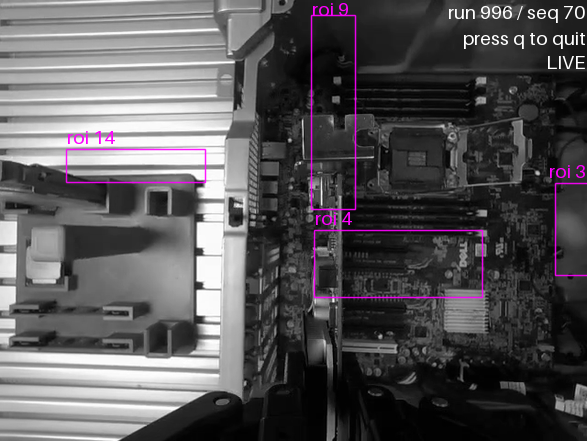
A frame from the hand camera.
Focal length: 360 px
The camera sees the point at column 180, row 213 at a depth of 39.8 centimeters.
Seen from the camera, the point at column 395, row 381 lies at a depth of 37.4 centimeters.
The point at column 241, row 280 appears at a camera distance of 24.0 centimeters.
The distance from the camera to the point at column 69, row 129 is 43.6 centimeters.
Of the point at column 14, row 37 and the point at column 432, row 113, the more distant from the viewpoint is the point at column 14, row 37.
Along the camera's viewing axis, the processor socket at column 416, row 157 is 38.0 centimeters out.
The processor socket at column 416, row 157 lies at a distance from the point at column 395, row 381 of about 23.5 centimeters.
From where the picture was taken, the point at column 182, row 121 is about 42.5 centimeters away.
